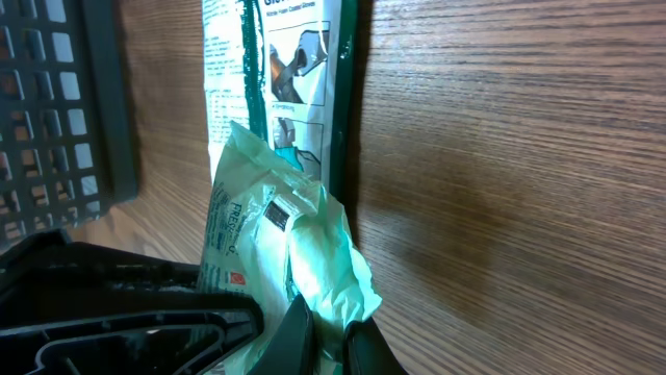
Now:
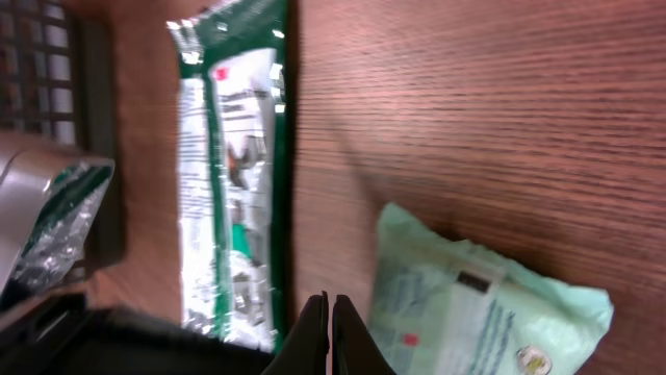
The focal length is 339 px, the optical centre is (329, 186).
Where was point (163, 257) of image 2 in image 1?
[186, 190]
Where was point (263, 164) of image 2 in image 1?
[324, 67]
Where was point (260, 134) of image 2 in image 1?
[321, 28]
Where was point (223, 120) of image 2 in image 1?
[264, 16]
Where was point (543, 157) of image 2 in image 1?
out of view
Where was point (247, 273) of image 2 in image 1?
hidden
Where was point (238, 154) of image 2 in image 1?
[287, 59]
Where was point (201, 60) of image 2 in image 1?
out of view
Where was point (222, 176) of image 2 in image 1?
[263, 90]
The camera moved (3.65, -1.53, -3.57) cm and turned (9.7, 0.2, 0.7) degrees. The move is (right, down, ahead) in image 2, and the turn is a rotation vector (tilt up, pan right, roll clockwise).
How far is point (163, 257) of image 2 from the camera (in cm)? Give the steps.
Same point in image 1: (186, 190)
Lens distortion: small
Without the rotation = (186, 190) rotated by (-9.7, -0.2, -0.7) degrees = (183, 250)
Parallax in x = 183 - 163 = 20 px
Pixels from centre = 183 - 329 = -146 px
Depth = (focal length * move right - pixels from centre * move ahead) / parallax = (339 * 3.65 - (-146) * (-3.57)) / 20 = (1237.35 - 521.22) / 20 = 716.13 / 20 = 35.8 cm
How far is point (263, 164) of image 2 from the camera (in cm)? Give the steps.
Same point in image 1: (324, 67)
Lens distortion: small
Without the rotation = (324, 67) rotated by (-9.7, -0.2, -0.7) degrees = (322, 128)
Parallax in x = 322 - 263 = 59 px
Pixels from centre = 322 - 329 = -7 px
Depth = (focal length * move right - pixels from centre * move ahead) / parallax = (339 * 3.65 - (-7) * (-3.57)) / 59 = (1237.35 - 24.99) / 59 = 1212.36 / 59 = 20.5 cm
